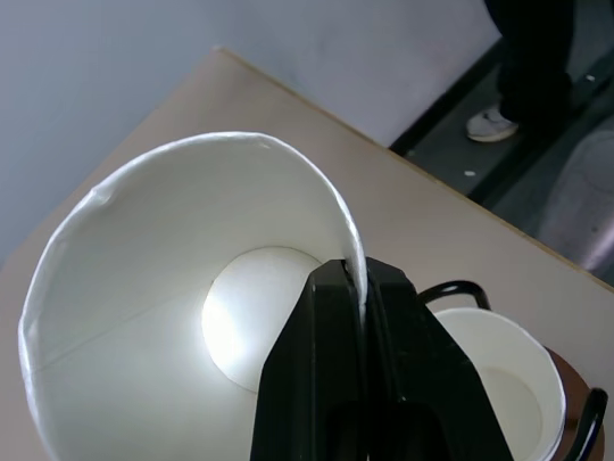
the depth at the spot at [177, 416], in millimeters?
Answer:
The spot at [177, 416] lies at roughly 121 millimeters from the camera.
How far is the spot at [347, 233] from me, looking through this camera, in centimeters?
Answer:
In camera coordinates, the spot at [347, 233] has a depth of 8.5 centimeters.
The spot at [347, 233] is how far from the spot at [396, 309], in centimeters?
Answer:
Straight-line distance, the spot at [396, 309] to the spot at [347, 233]: 2.0 centimeters.
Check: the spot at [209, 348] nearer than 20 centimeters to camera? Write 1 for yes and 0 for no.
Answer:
1
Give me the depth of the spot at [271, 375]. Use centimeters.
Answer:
The spot at [271, 375] is at a depth of 6.6 centimeters.
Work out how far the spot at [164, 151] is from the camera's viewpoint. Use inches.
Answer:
The camera sees the spot at [164, 151] at a depth of 3.3 inches.
